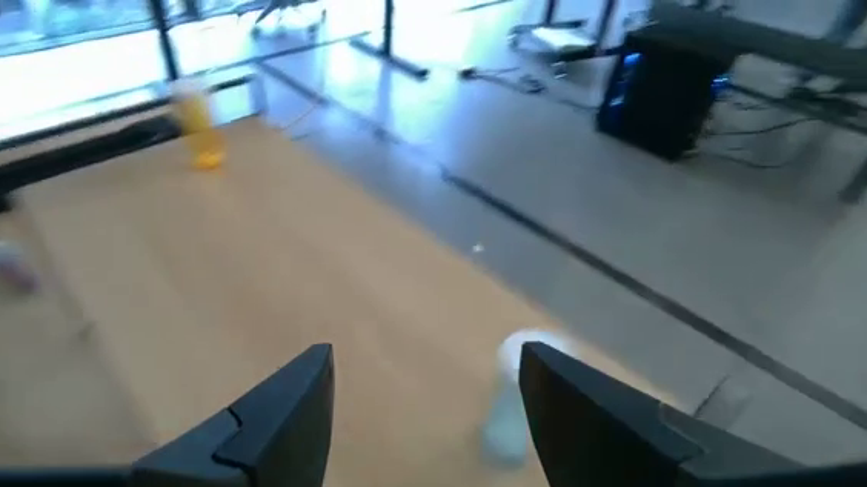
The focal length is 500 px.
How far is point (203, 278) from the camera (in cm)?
28.8
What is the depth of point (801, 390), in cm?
144.6
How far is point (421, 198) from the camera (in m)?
2.09
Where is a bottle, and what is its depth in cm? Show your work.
Location: (191, 99)
Edge pixels: (184, 78), (211, 168)
Size in pixels = √((211 − 184)² + (168 − 78)²) = 94 px
Actual size ≈ 6.3 cm
Depth = focal length × actual size ÷ size in pixels = 500 × 6.3 ÷ 94 = 33.5 cm
